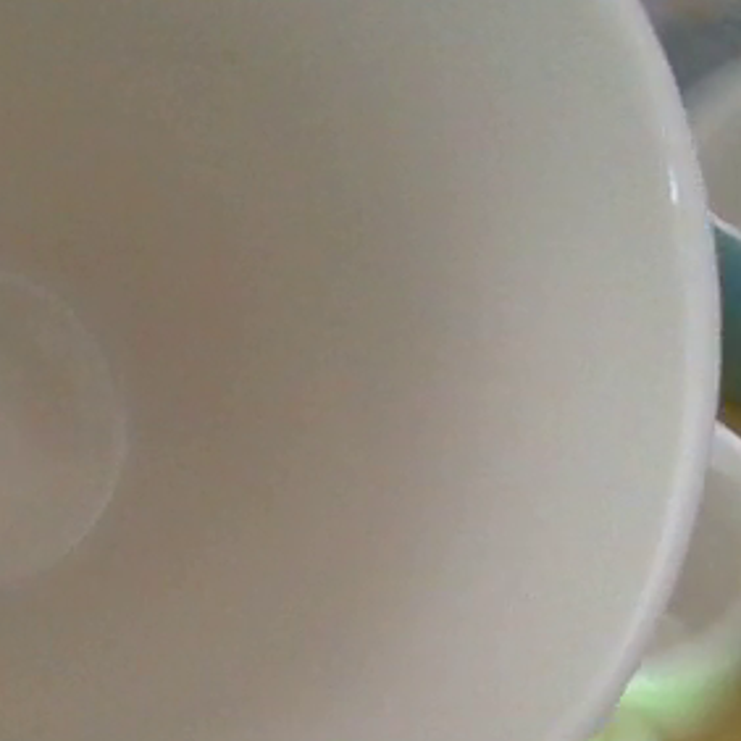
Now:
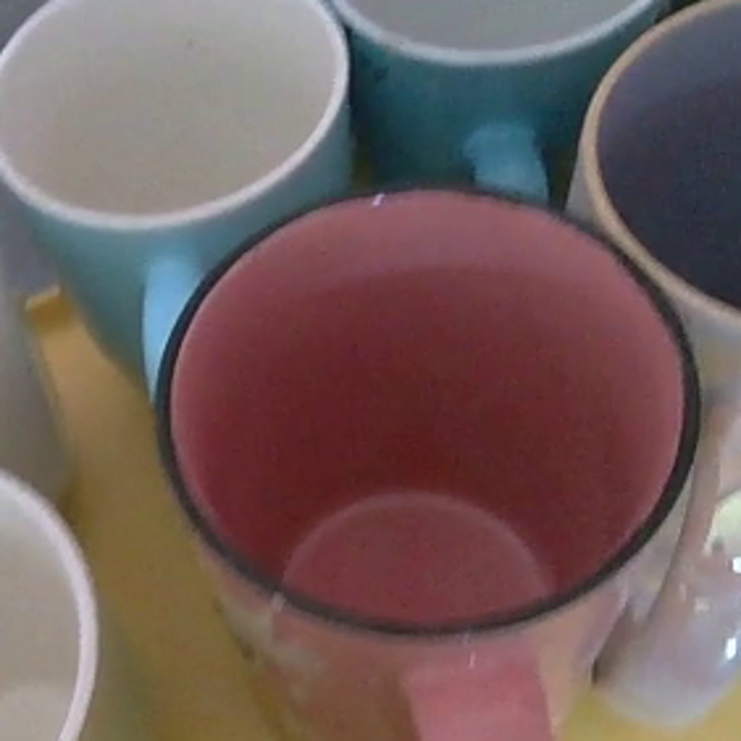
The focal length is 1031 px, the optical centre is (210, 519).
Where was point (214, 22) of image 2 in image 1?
out of view
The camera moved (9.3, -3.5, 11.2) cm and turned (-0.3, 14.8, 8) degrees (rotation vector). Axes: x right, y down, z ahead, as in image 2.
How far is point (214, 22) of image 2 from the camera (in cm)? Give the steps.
Match in image 1: out of view, so can't triangulate
Depth by eye ≈ 24.0 cm
